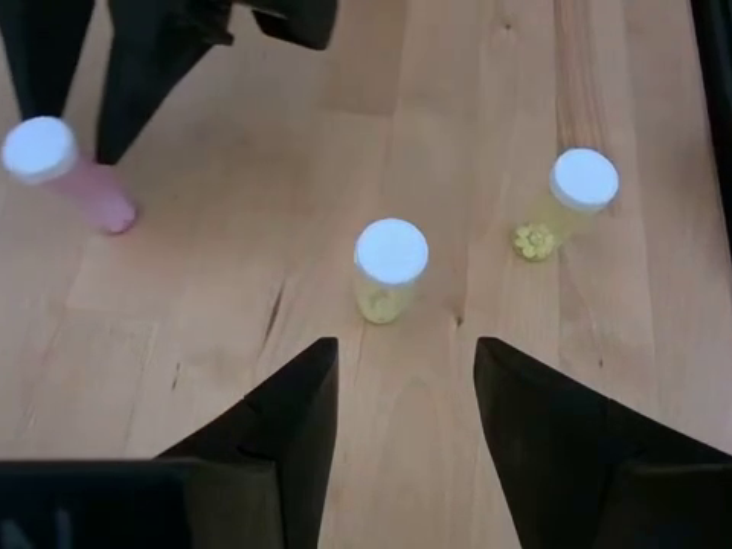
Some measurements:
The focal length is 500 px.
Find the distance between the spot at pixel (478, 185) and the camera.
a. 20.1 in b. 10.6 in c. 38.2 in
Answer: b.
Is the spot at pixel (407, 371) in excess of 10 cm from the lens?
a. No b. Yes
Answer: b.
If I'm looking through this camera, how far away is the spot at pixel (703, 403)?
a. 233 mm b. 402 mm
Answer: a.
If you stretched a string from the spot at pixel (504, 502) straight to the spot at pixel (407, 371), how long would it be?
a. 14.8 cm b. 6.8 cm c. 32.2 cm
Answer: b.
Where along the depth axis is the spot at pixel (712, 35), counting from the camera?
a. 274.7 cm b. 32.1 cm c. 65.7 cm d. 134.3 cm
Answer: b.
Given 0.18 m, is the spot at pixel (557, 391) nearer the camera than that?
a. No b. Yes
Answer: b.
